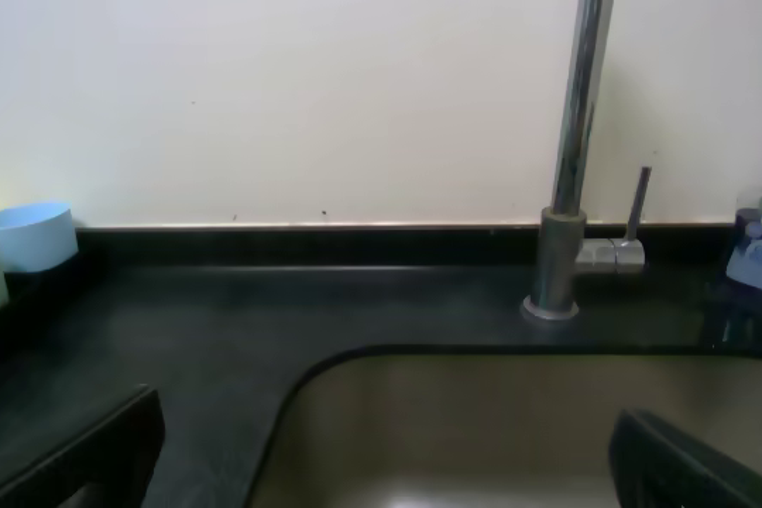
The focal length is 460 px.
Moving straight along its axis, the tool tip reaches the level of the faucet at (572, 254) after 289 millimeters.
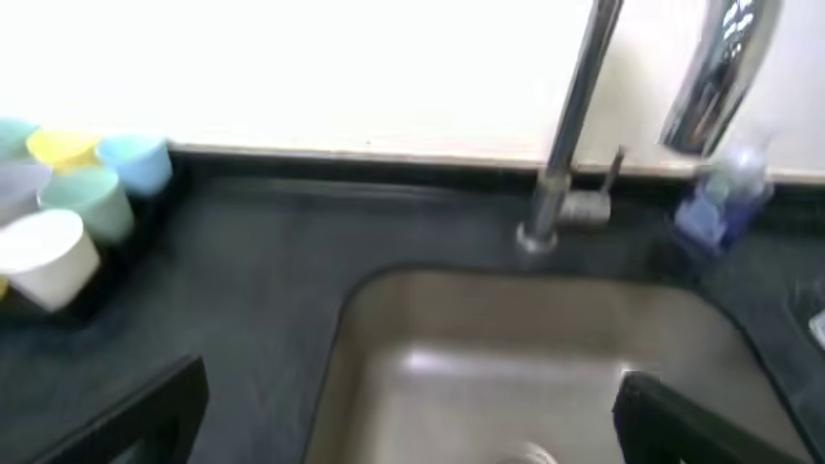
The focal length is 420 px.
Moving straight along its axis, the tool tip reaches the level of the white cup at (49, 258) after 255 millimeters.
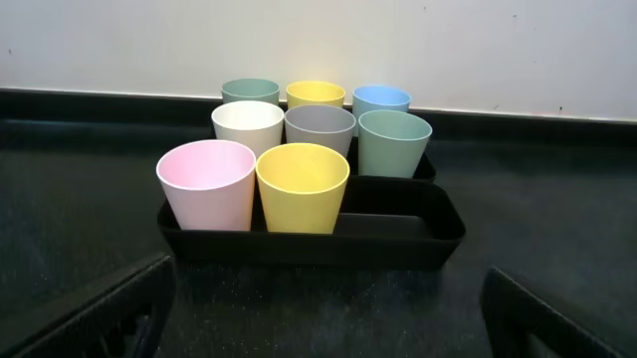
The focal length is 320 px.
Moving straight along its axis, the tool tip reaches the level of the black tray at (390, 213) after 221 millimeters.
